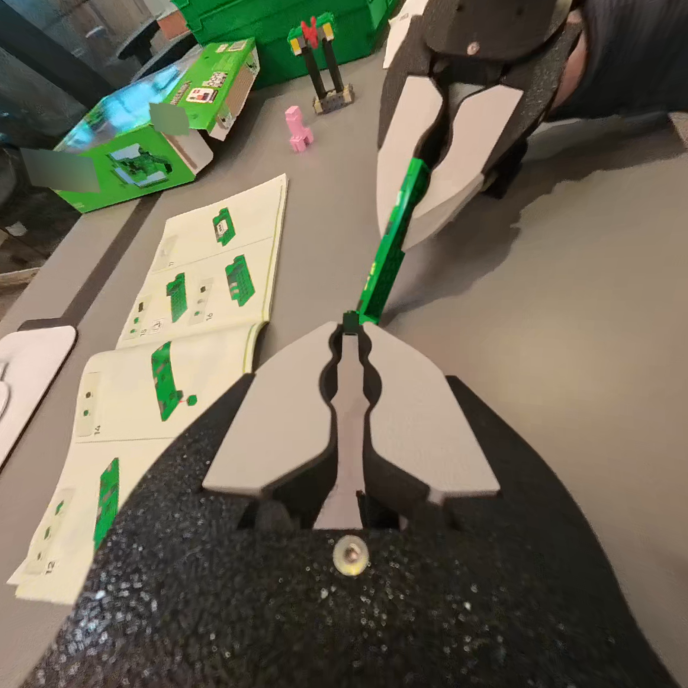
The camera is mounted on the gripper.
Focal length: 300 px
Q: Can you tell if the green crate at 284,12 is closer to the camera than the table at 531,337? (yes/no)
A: no
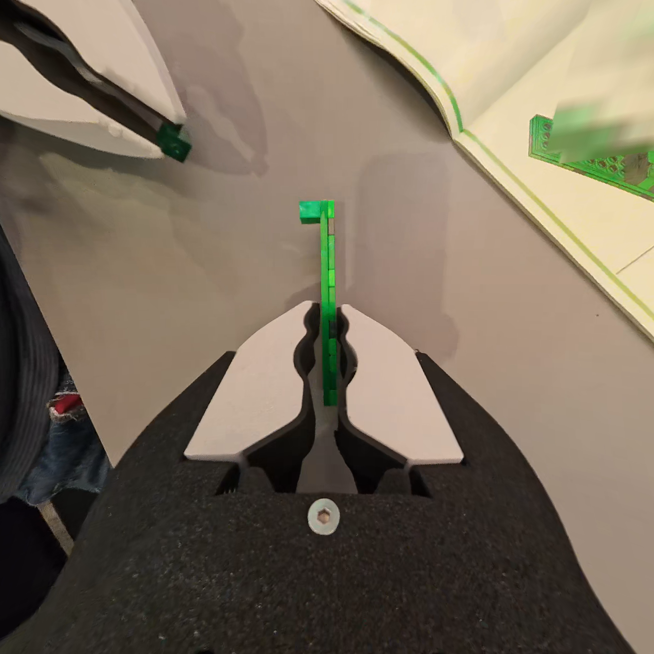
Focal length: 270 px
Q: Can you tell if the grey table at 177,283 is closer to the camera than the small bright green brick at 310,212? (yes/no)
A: no
